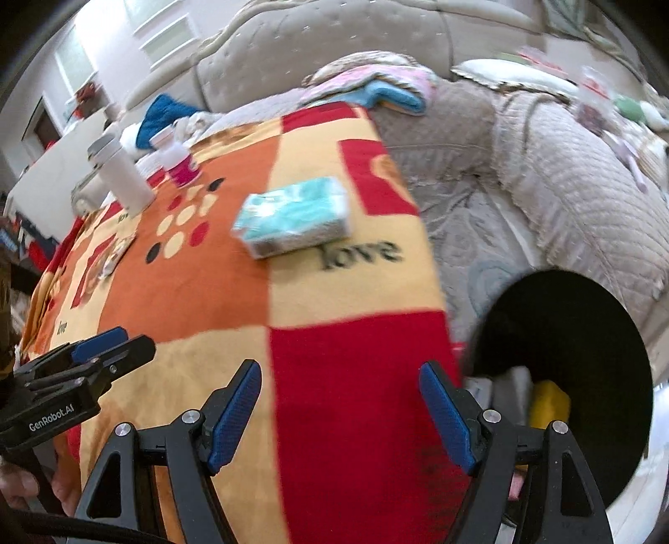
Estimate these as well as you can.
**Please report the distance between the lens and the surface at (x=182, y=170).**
approx. 314 millimetres

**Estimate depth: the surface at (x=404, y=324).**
approx. 144 millimetres

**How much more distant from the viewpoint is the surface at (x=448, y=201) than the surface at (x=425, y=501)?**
approx. 802 millimetres

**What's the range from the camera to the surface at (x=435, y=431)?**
approx. 110 millimetres

